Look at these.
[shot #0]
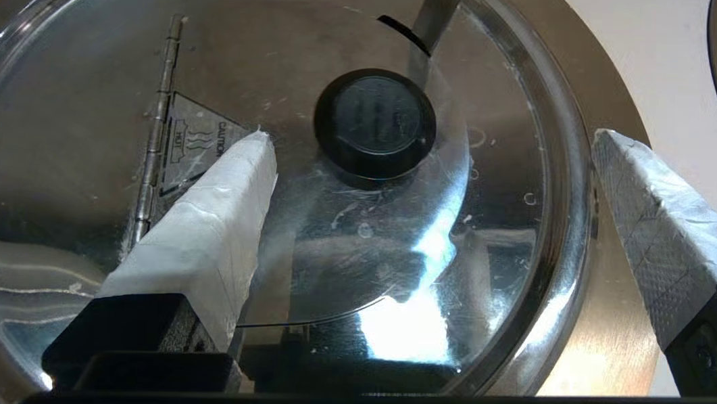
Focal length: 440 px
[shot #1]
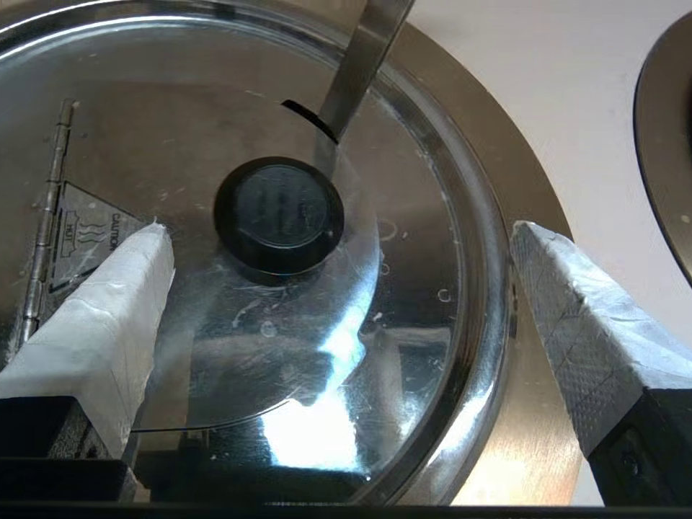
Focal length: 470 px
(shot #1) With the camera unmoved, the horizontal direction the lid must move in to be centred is right.
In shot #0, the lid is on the left.
